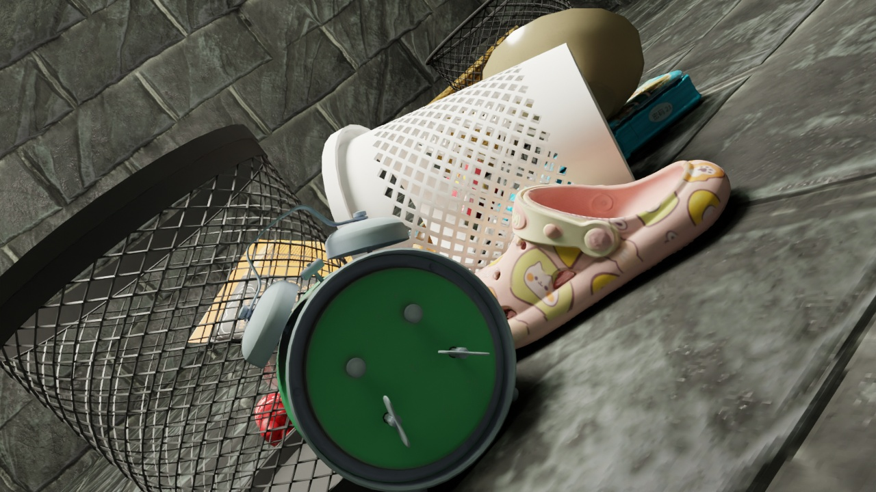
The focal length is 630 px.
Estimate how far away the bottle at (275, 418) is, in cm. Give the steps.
Endpoints: (262, 396), (280, 441)
Actual size ≈ 4.9 cm
Apparent size = √((280 - 262)² + (441 - 396)²) = 48 px
Distance = focal length × actual size / apparent size = 630 × 4.9 / 48 = 64.3 cm
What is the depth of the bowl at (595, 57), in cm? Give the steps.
Endpoints: (497, 46), (635, 90)
Actual size ≈ 13.6 cm
Apparent size = √((635 - 497)² + (90 - 46)²) = 145 px
Distance = focal length × actual size / apparent size = 630 × 13.6 / 145 = 59.1 cm
